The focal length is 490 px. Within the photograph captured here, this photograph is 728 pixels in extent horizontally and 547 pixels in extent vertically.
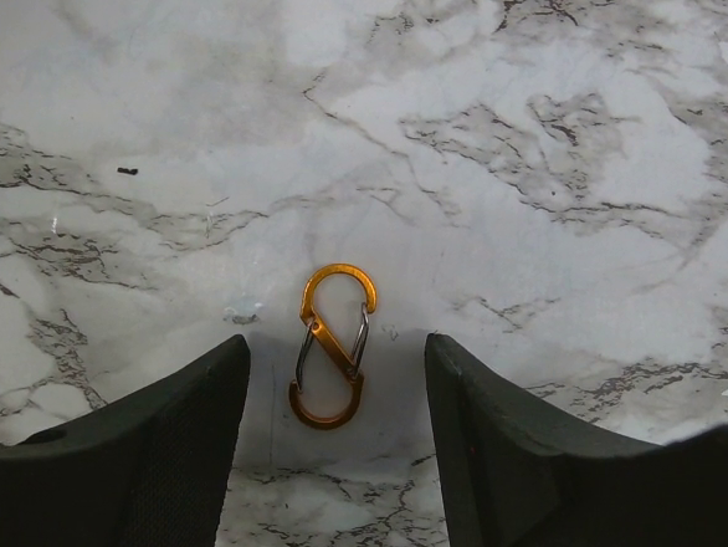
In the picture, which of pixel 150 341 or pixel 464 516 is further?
pixel 150 341

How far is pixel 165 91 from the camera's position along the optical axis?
0.153 meters

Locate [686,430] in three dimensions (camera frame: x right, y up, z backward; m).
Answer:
(0.105, -0.051, -0.156)

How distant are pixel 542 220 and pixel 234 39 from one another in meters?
0.113

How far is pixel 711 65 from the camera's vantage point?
15.8cm

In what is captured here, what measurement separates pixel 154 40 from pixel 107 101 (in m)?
0.024

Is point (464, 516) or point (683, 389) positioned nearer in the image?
point (464, 516)

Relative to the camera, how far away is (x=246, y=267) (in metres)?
0.153

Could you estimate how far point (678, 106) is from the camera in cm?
15.8

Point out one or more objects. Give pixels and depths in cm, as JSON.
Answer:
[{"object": "orange clip", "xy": [328, 346], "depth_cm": 15.2}]

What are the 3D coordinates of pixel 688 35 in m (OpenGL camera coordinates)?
(0.105, 0.077, -0.158)

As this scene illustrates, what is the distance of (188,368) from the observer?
0.365 feet

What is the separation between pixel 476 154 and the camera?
0.511 ft

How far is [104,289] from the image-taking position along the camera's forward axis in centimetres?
15.2

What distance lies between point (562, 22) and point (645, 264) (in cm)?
8.2

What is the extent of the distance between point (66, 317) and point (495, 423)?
13.6cm

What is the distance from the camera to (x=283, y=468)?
15.2cm
